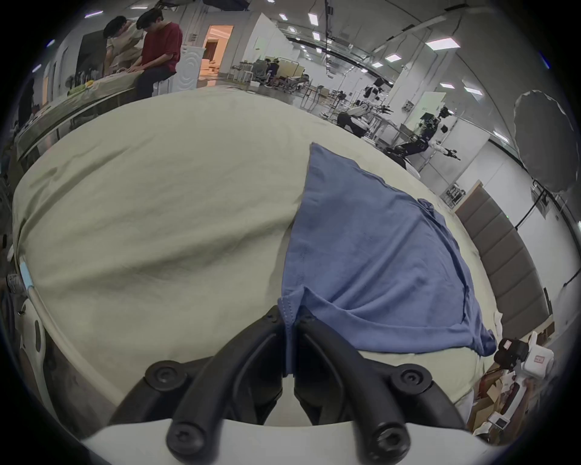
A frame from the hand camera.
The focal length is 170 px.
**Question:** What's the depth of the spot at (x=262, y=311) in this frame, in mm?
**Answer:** 124

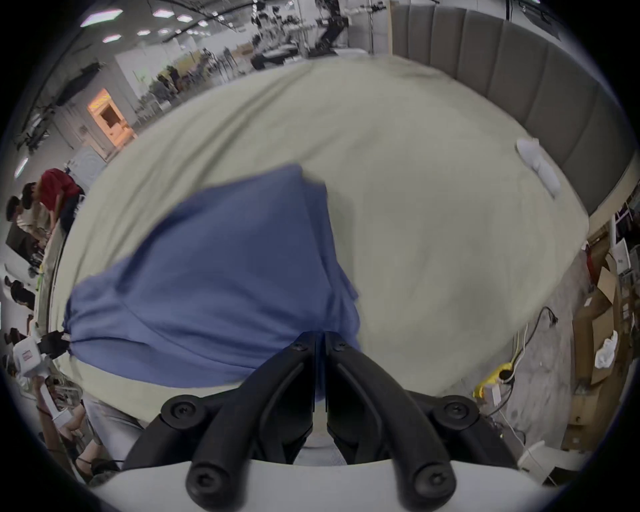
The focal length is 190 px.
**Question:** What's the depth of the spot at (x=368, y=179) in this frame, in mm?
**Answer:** 174

